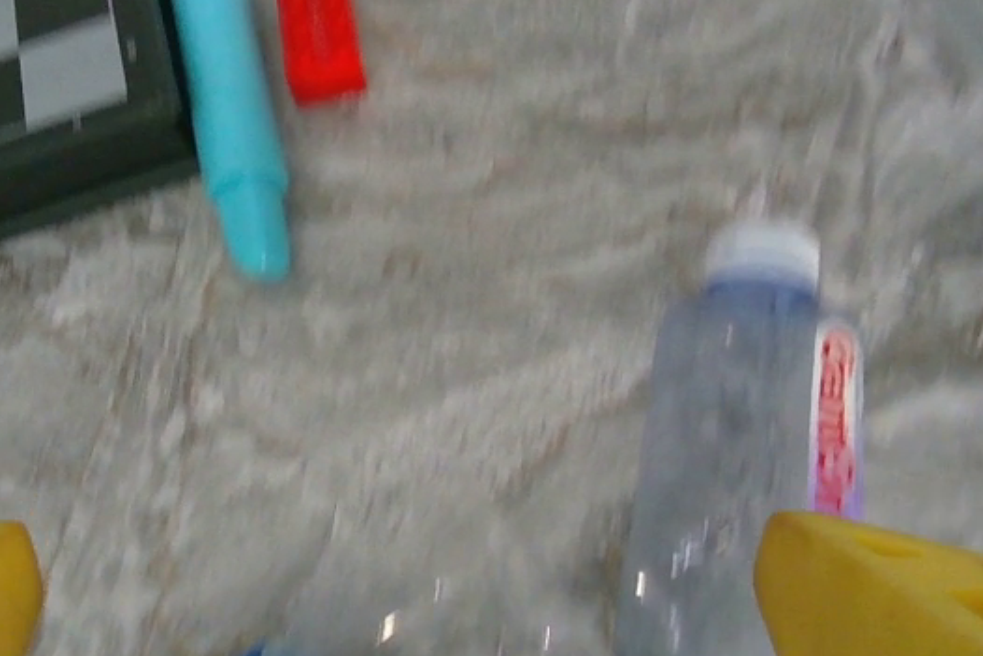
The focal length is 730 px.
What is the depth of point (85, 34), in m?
0.291
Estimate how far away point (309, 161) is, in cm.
30.1
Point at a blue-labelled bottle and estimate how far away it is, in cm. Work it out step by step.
Position in the image: (785, 369)
Edges: (640, 464), (860, 496)
Span in pixels = sqrt((860 - 640)^2 + (496 - 464)^2) = 222 px
Actual span: about 6.4 cm
Depth = focal length * actual span / span in pixels = 730 * 6.4 / 222 = 21.0 cm
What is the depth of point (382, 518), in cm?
24.1
